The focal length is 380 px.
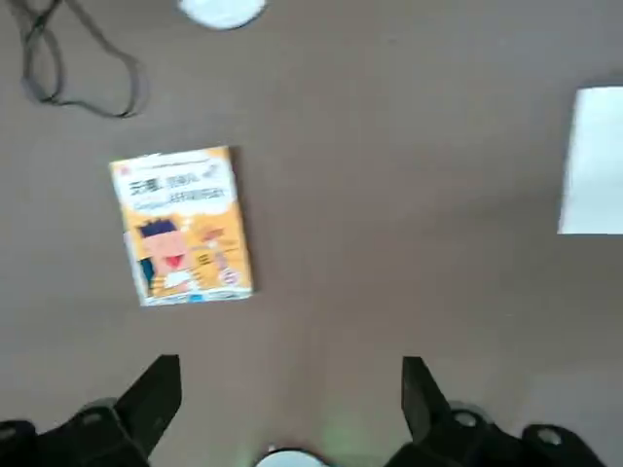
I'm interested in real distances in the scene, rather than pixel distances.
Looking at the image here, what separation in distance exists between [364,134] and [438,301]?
294mm

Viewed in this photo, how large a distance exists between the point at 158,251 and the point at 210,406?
0.31 meters

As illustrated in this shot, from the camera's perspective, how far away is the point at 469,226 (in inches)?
23.08

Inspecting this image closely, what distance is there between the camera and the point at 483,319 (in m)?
0.63

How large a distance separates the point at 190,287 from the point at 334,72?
394mm

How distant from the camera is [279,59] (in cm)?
53.5

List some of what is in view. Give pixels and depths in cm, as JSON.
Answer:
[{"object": "notebook", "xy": [594, 161], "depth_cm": 55.1}]

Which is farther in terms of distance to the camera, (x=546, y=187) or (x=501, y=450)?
(x=546, y=187)

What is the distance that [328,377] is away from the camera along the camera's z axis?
0.66 m

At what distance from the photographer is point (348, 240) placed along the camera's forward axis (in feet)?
1.97

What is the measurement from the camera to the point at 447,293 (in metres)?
0.62

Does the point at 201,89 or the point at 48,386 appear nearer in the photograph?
the point at 201,89

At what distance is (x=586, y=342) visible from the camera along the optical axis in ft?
2.07

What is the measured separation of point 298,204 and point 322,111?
0.14 metres

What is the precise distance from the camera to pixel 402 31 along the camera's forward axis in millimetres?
520

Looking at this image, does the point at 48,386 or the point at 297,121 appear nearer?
the point at 297,121

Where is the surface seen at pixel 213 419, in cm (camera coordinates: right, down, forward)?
(-18.4, 33.6, 69.6)

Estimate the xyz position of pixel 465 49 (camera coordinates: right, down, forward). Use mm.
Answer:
(213, -265, 522)
